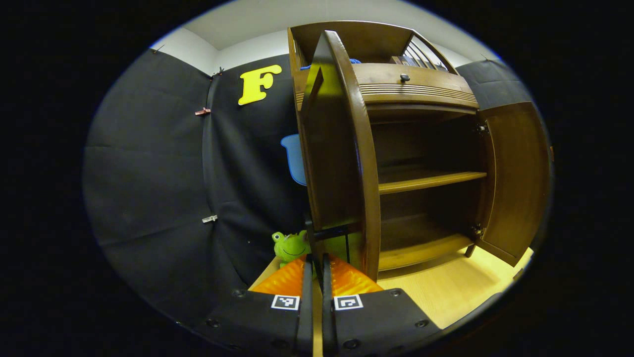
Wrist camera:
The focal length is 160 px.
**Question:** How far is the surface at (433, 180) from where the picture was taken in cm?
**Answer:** 32.6 cm

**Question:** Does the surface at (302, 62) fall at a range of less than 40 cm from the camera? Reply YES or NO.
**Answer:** NO

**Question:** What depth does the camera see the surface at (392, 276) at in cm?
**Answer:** 43.5 cm

